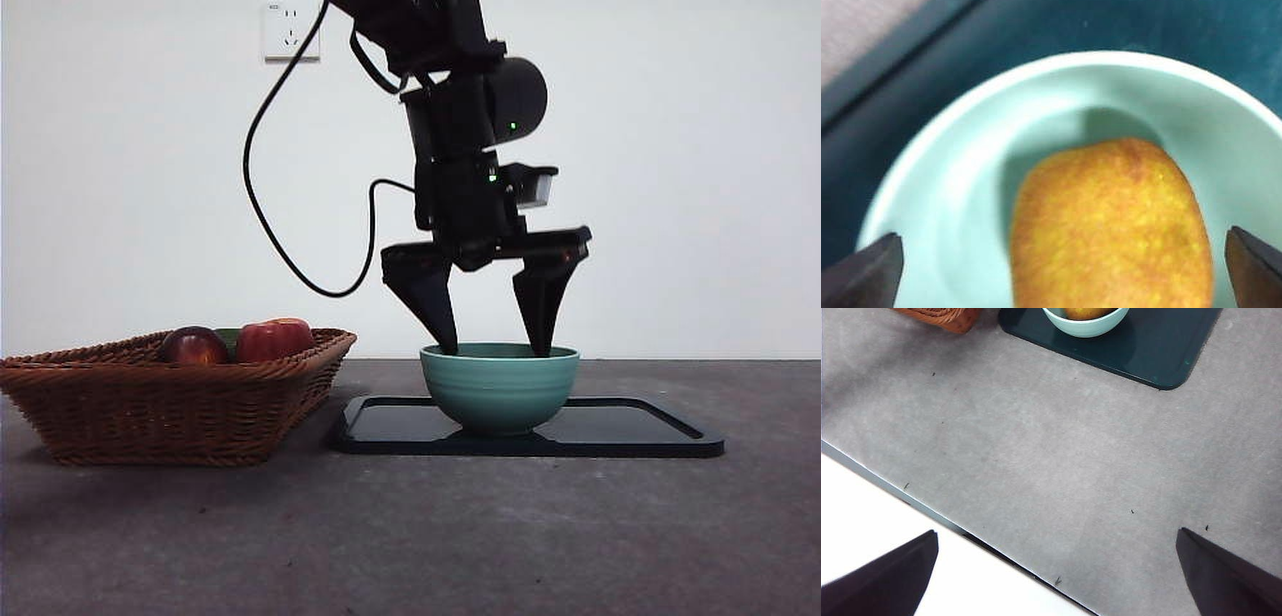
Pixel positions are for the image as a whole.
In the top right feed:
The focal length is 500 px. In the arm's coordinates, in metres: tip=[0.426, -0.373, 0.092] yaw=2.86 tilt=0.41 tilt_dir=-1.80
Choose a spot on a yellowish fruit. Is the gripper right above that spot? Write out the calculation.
Yellowish fruit: pixel (1111, 260)
Where the gripper would land: (1071, 238)
Gap right in the image ≈ 0.011 m
Gap up in the image ≈ -0.006 m
Image right, in the arm's axes = (cos(yaw), sin(yaw)) = (cos(2.86), sin(2.86)) = (-0.961, 0.278)
Image up, in the arm's axes = (-sin(yaw), cos(yaw)) = (-0.278, -0.961)
Move = gap right × image right + gap up × image up = 0.011 × (-0.961, 0.278) + (-0.006) × (-0.278, -0.961) = (-0.009, 0.009) m
New position = tip + move = (0.426, -0.373) + (-0.009, 0.009) = (0.417, -0.364) m
Distance to move = √((-0.009)² + 0.009²) = 0.013 m
Lined up (within 0.02 m)? 0.013 < 0.02, so yes
